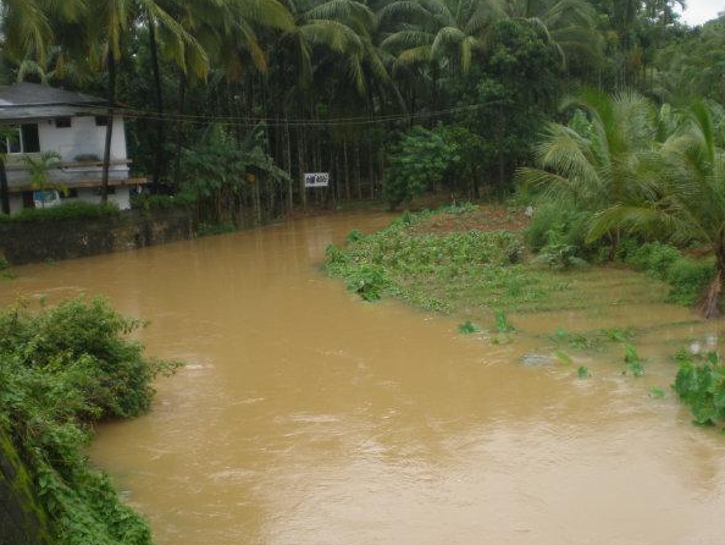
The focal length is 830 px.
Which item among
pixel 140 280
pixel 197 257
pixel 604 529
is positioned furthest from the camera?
pixel 197 257

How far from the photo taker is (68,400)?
7142mm

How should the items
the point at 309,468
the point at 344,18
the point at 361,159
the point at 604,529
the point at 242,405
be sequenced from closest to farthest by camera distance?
1. the point at 604,529
2. the point at 309,468
3. the point at 242,405
4. the point at 344,18
5. the point at 361,159

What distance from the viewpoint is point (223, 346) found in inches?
504

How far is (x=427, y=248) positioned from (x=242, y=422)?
11908mm

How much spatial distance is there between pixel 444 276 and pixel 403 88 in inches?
929

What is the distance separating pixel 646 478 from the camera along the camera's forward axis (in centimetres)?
725

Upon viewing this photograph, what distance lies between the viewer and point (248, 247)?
26520 millimetres

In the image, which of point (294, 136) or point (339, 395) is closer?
point (339, 395)

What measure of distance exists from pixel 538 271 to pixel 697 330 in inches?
215

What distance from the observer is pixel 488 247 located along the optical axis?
20174mm

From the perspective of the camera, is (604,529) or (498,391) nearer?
(604,529)

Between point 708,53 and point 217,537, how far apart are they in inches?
1483

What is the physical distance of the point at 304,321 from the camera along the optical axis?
47.4ft

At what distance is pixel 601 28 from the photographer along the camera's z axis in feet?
126

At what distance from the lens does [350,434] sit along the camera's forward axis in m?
8.66

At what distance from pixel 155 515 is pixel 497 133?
2845cm

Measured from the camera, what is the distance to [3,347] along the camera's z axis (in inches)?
337

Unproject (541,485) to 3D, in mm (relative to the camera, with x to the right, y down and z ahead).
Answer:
(1561, 1859, 7186)

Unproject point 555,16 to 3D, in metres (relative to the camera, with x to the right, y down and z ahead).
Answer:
(7.59, -10.03, 32.61)

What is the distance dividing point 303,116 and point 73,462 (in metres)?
33.6

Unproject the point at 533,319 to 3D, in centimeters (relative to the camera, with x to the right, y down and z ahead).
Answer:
(279, 77, 1346)
